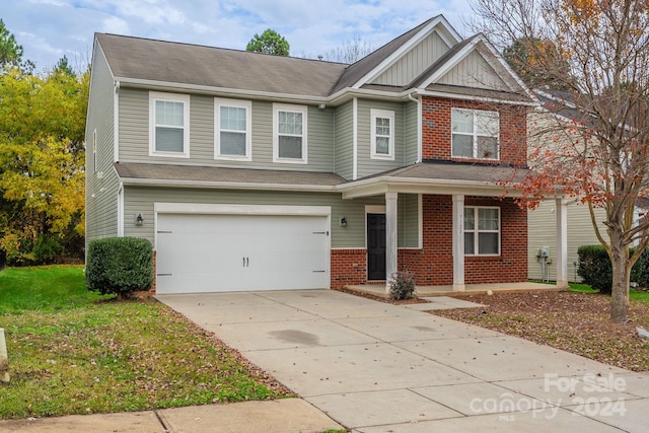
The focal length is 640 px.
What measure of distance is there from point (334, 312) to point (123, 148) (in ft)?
23.4

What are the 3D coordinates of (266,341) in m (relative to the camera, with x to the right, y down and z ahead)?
(-0.89, 1.90, 9.75)

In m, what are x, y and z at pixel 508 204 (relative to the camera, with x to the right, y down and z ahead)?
(5.34, -0.35, 18.56)

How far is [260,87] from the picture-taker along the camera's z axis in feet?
57.5

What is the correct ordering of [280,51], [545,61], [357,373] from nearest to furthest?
[357,373] < [545,61] < [280,51]

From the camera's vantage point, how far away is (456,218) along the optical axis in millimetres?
15828

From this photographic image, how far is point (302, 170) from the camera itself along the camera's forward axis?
18.0 metres

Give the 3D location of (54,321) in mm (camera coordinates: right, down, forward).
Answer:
(-4543, 1773, 10758)

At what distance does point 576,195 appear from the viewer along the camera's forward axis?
12320 mm

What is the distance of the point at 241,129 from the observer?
1731 cm

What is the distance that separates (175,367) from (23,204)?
23831mm

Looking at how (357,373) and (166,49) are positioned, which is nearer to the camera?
(357,373)

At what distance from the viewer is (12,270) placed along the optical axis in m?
24.8

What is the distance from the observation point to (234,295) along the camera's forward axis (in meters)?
15.6

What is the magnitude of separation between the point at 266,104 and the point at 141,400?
40.3ft

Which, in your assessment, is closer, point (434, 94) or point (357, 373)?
point (357, 373)

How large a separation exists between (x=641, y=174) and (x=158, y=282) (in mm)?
10796

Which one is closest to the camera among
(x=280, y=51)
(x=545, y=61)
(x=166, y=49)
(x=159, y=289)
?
(x=545, y=61)

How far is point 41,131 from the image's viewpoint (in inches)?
1104

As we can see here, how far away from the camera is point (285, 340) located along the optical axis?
9883 mm

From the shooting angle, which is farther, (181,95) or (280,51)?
(280,51)

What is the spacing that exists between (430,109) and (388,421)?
1257 cm

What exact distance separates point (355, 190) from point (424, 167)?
6.15 feet
